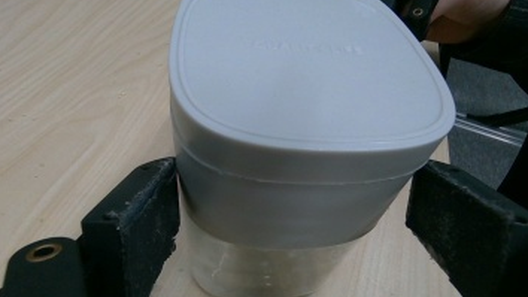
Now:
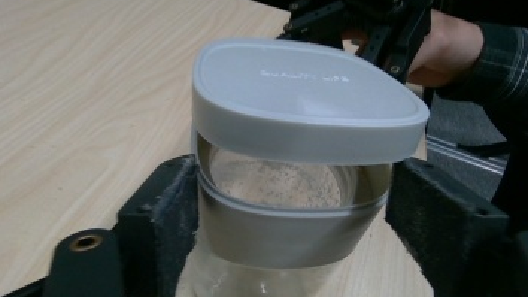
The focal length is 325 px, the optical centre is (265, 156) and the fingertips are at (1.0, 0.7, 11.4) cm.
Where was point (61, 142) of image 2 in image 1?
[43, 114]
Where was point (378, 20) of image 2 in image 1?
out of view
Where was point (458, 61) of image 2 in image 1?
[486, 9]
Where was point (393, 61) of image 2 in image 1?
[415, 3]
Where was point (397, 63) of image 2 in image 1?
[420, 4]
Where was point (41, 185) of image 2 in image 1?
[20, 162]
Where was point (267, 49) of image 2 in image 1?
out of view
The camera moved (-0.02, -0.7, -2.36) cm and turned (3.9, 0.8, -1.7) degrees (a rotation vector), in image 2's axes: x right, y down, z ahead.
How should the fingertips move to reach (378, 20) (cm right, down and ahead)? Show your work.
In image 1: out of view, so can't triangulate
Depth by eye ≈ 23.0 cm
Right of the camera ≈ 8.0 cm
Down from the camera ≈ -9.8 cm
From the fingertips = (right, down, depth) - fingertips = (8.0, -9.8, 23.0) - (1.0, 0.7, 11.4) = (7.0, -10.5, 11.6) cm
If I closed now, would that point be between the fingertips? no
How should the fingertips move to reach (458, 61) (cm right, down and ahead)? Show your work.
In image 1: (486, 9)
Lens distortion: small
Corrected for the turn = (486, 9) rotated by (-3.9, -0.8, 1.7) degrees = (477, 42)
Disparity in x = 477 - 458 = 19 px
Pixels from centre = 477 - 265 = 212 px
Depth = (focal length * move right - pixels from centre * move ahead) / disparity = (325 * (-0.02) - 212 * (-2.36)) / 19 = (-6.5 - (-500.32)) / 19 = 493.82 / 19 = 26.0 cm
Right of the camera ≈ 15.6 cm
Down from the camera ≈ -7.7 cm
From the fingertips = (right, down, depth) - fingertips = (15.6, -7.7, 26.0) - (1.0, 0.7, 11.4) = (14.6, -8.4, 14.6) cm
If I closed now, would that point be between the fingertips? no
